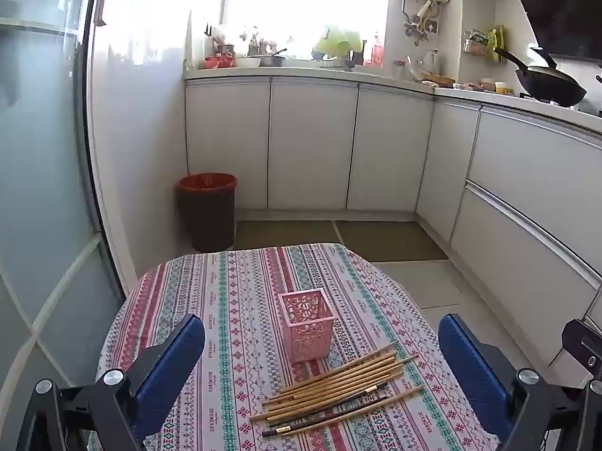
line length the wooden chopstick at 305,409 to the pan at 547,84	1.245m.
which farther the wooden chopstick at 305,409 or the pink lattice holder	The pink lattice holder.
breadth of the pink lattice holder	0.076m.
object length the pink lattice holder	0.118m.
